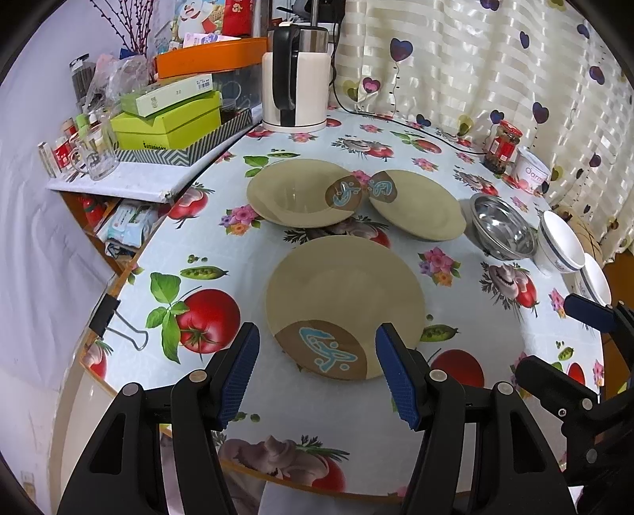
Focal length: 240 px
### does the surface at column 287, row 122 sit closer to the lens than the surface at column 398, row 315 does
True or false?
false

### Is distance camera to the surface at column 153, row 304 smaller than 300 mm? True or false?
true

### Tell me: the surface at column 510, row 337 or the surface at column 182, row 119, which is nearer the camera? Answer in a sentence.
Between the surface at column 510, row 337 and the surface at column 182, row 119, the one closer to the camera is the surface at column 510, row 337.

